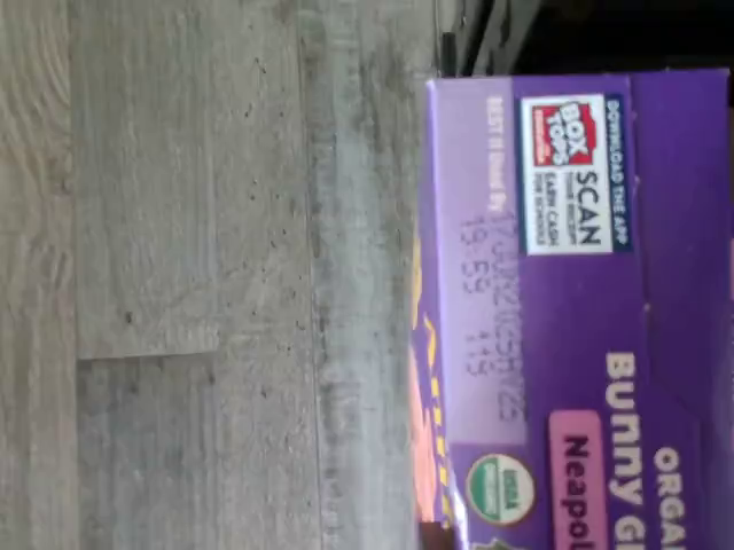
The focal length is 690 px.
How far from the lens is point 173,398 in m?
0.414

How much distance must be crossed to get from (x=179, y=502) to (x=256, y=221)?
6.80 inches

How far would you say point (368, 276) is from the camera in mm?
421

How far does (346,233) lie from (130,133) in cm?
14.7

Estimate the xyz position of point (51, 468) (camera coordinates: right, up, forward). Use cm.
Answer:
(-19.3, -10.7, 41.2)

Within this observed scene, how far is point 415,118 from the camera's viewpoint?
430 mm

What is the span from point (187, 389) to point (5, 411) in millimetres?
109

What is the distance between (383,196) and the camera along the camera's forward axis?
42.5 cm

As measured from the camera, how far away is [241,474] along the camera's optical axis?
41.0 centimetres

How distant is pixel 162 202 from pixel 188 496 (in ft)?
0.581

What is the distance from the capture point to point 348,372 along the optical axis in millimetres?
416

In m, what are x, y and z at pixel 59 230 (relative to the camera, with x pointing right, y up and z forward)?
(-0.194, 0.034, 0.424)

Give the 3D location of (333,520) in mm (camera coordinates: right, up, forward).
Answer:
(-26, -137, 408)

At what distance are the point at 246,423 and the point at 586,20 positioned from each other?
0.926 feet

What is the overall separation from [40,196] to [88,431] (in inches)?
5.74

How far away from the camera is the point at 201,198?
425 millimetres

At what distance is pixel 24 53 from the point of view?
43.3cm

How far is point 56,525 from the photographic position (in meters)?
0.409
